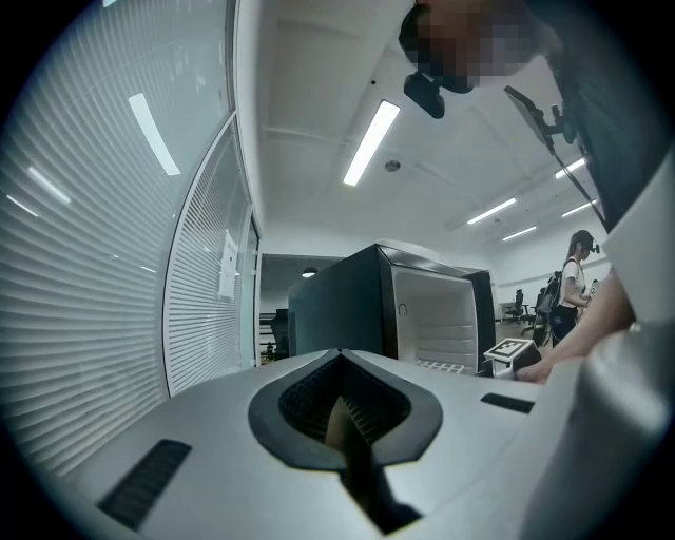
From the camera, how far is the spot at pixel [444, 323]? Approximately 41.9 centimetres.
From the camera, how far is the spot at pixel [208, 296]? Approximately 76.2 centimetres.
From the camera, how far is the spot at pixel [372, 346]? Approximately 15.4 centimetres.
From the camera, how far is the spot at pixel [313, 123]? Approximately 163.9 centimetres.
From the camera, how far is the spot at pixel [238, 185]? Approximately 119.5 centimetres.
